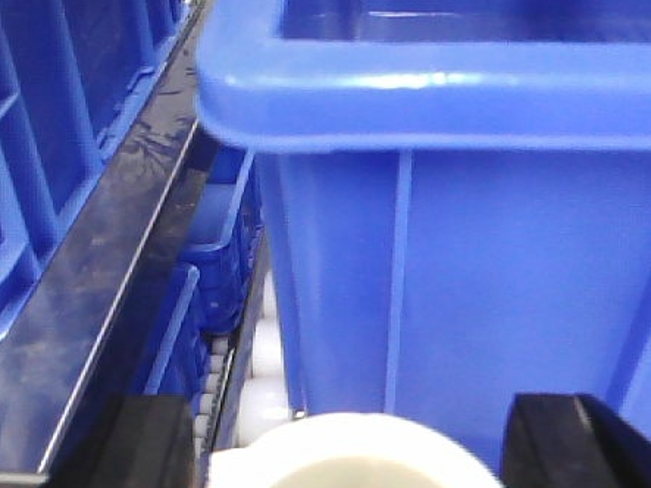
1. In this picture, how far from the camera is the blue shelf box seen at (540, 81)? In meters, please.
Looks like 0.145 m.
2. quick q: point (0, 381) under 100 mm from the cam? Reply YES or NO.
NO.
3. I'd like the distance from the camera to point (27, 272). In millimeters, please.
Roughly 307 mm.
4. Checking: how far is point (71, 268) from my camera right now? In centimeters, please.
Somewhere near 32.4 cm.
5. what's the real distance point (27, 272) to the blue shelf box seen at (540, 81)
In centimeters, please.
approx 23.7 cm
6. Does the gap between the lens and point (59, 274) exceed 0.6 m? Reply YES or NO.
NO.
